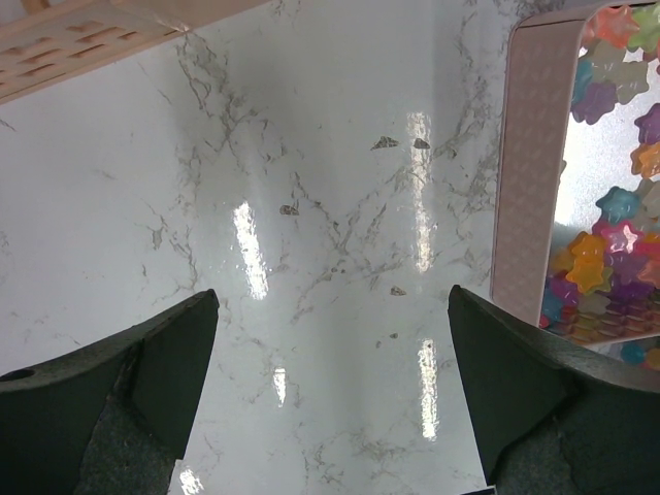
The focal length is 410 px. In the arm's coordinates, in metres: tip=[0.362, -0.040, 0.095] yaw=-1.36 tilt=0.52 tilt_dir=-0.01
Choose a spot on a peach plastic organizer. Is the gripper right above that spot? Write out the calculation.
Peach plastic organizer: at (69, 38)
Spot straight below the gripper: (314, 227)
Gap right in the image ≈ -0.077 m
Gap up in the image ≈ 0.088 m
Image right, in the arm's axes = (cos(yaw), sin(yaw)) = (cos(-1.36), sin(-1.36)) = (0.209, -0.978)
Image up, in the arm's axes = (-sin(yaw), cos(yaw)) = (0.978, 0.209)
Move = gap right × image right + gap up × image up = -0.077 × (0.209, -0.978) + 0.088 × (0.978, 0.209) = (0.070, 0.094) m
Goal = tip + move = (0.362, -0.040) + (0.070, 0.094) = (0.432, 0.054) m
Distance to move = √(0.070² + 0.094²) = 0.117 m
Lined up (within 0.02 m)? 0.117 ≥ 0.02, so no
